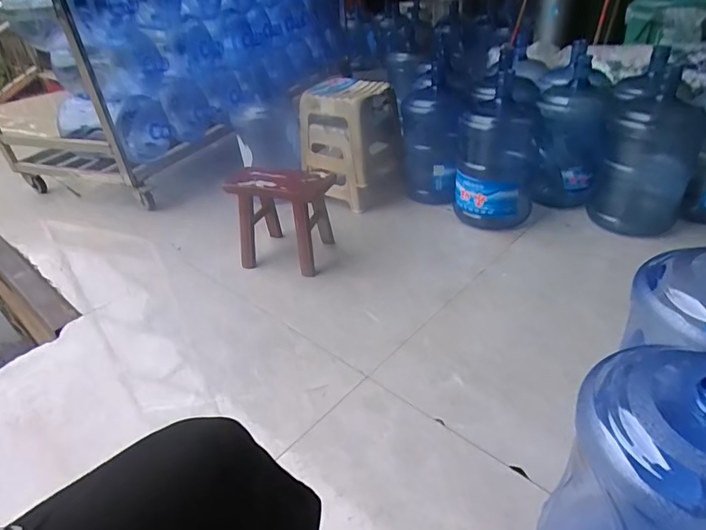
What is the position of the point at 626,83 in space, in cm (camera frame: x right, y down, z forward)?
(102.7, -67.9, 169.5)

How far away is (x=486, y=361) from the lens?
3.387 feet

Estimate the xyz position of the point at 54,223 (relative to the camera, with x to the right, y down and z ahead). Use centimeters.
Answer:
(-135.9, -18.7, 205.9)

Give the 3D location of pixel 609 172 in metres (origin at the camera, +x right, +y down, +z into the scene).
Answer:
(0.852, -0.307, 1.504)

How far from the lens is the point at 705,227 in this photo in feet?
5.097

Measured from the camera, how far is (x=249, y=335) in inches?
48.10

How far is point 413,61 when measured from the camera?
248.2 cm

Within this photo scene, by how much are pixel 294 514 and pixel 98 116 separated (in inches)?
68.23

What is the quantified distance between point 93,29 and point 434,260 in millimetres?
1418

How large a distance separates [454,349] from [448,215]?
0.686 m

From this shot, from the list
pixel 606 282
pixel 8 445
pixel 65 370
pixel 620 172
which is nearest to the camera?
pixel 8 445

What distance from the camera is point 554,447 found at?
861 mm

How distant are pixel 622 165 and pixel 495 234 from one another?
18.11 inches

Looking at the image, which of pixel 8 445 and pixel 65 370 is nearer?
pixel 8 445

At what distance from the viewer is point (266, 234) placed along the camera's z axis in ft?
5.028

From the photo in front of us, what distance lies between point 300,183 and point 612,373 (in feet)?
3.084

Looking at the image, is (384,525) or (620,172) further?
(620,172)

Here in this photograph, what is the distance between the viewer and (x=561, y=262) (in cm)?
145.5

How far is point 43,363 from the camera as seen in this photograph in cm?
117.1

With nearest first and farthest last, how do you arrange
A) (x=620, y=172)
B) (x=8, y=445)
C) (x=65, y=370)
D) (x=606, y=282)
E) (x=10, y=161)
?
(x=8, y=445), (x=65, y=370), (x=606, y=282), (x=620, y=172), (x=10, y=161)

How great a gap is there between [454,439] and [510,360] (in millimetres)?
231

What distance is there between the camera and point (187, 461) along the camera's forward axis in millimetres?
388

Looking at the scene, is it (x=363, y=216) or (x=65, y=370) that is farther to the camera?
(x=363, y=216)
